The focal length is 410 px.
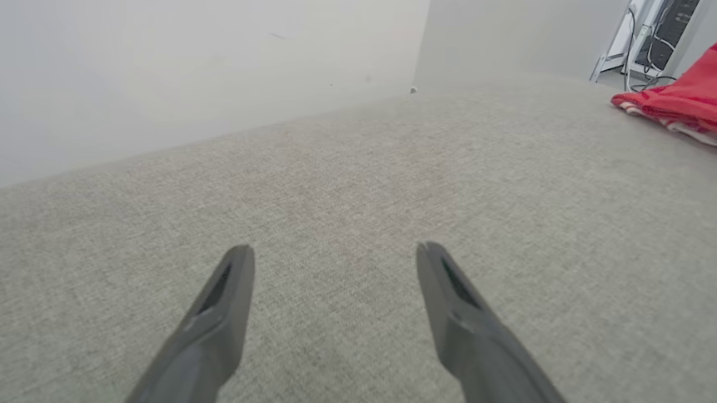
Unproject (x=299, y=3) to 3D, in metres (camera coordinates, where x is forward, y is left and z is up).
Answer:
(0.382, 0.057, 0.190)

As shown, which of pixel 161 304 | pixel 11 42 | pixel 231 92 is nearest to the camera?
pixel 161 304

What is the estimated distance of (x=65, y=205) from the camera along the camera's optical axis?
0.178 meters

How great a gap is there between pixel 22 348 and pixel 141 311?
0.114 ft

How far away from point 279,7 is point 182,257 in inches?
11.72

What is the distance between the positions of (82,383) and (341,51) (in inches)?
15.91

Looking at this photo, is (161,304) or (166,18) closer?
(161,304)

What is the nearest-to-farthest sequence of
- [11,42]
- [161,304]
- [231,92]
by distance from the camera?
[161,304] → [11,42] → [231,92]

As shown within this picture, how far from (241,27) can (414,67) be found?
0.845ft

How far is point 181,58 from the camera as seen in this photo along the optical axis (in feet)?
1.087

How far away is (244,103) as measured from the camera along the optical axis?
1.293ft

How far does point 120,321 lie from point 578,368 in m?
0.145

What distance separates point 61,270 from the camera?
0.469 ft

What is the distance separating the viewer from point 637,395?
122 mm

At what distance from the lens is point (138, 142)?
13.39 inches

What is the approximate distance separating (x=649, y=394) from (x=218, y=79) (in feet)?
1.198

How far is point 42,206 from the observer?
6.96 inches

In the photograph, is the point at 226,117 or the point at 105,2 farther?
the point at 226,117

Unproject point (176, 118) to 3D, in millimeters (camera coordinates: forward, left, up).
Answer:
(353, 163, 74)

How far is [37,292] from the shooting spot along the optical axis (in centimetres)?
13.3

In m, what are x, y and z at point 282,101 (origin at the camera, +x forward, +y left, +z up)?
(0.424, 0.080, 0.105)

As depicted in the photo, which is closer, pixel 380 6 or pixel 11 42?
pixel 11 42

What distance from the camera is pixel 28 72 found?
262 mm
